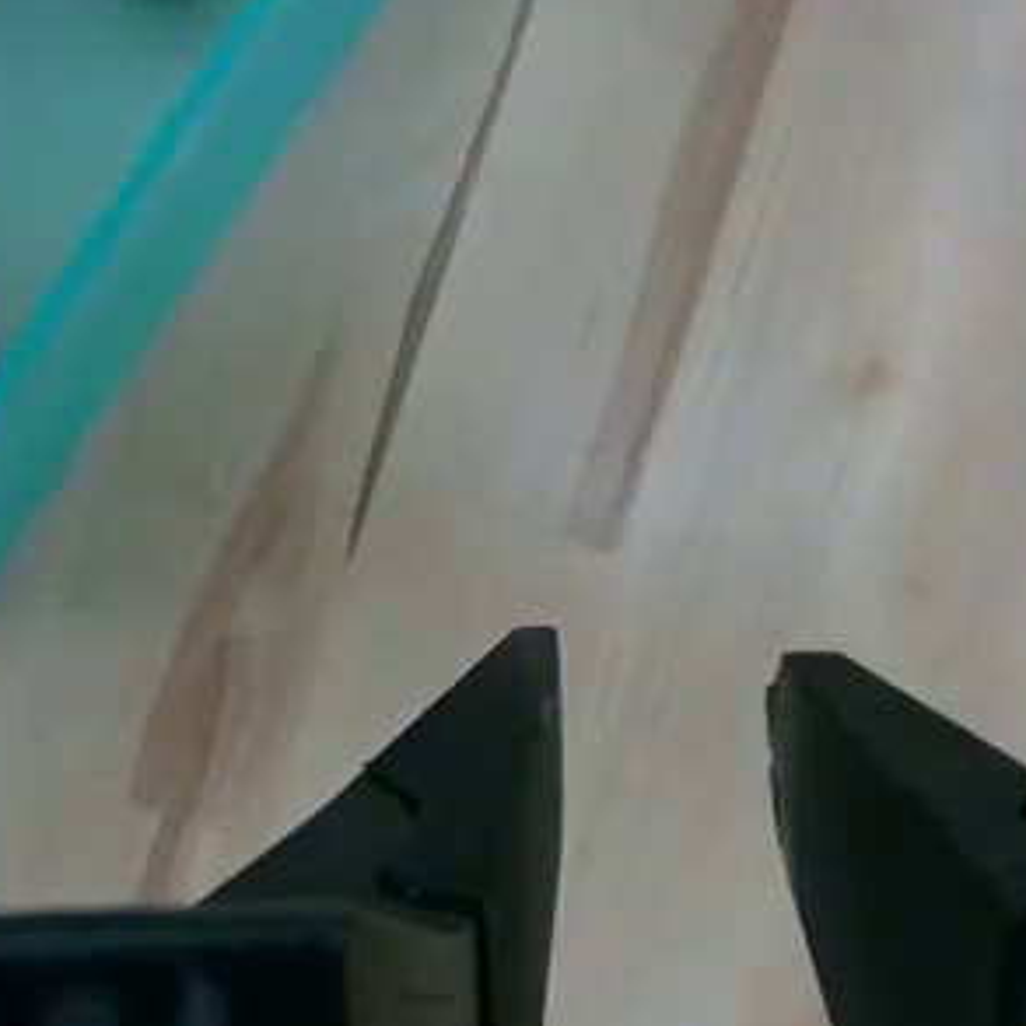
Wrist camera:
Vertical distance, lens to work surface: 195 millimetres
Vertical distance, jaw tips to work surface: 88 millimetres
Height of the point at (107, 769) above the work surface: 0 millimetres
